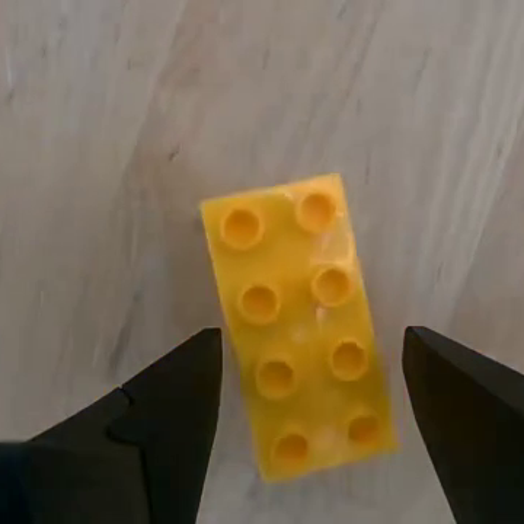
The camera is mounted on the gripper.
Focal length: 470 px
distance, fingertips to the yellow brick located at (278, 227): 29 mm
